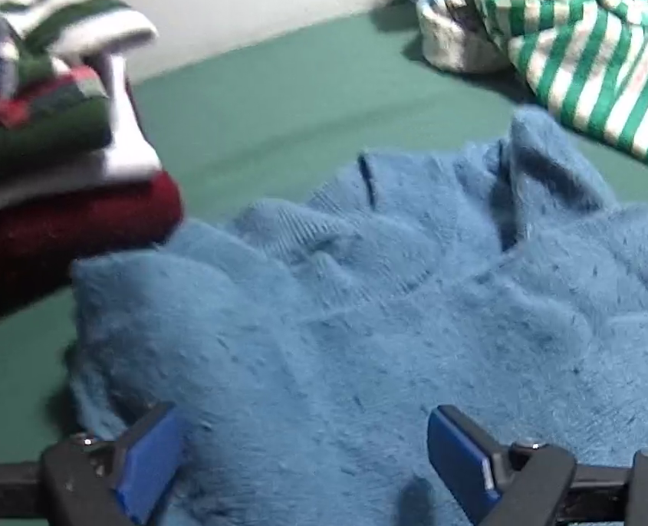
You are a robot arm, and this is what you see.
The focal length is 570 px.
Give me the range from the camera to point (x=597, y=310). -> about 19.1 centimetres
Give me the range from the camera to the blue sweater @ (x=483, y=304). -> about 22.6 centimetres
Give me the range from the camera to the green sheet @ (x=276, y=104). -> about 38.8 centimetres
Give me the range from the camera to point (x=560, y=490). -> about 8.6 centimetres
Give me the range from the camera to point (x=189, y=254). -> about 26.0 centimetres
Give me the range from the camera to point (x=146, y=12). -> about 43.2 centimetres
